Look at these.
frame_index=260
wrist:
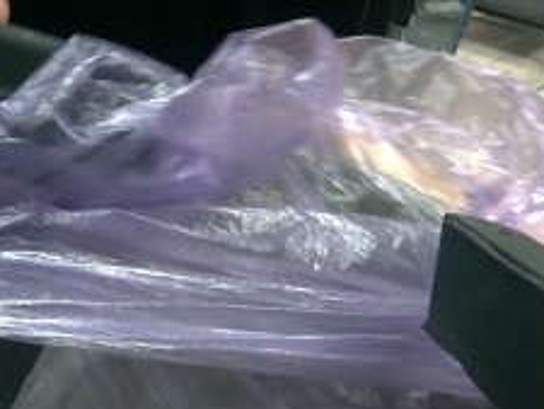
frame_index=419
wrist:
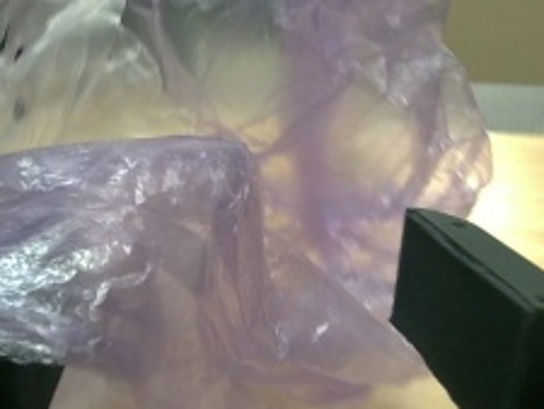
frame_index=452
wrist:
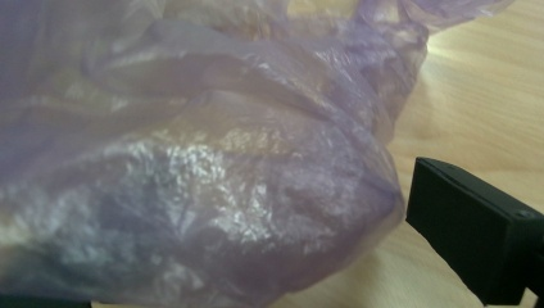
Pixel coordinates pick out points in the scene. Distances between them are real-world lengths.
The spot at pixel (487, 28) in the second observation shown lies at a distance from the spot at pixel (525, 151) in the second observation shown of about 47.0 inches.
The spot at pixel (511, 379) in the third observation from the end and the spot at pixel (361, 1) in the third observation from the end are 59.7 inches apart.
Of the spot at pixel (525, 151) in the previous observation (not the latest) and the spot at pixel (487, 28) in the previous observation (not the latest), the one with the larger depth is the spot at pixel (487, 28) in the previous observation (not the latest).
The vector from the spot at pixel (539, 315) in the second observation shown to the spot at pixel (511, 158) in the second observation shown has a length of 14.8 inches.
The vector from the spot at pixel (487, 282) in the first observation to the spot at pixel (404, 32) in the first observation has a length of 74.2 inches.
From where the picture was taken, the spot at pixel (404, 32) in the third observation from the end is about 72.2 inches away.
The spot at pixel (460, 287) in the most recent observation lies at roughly 4.2 inches from the camera.
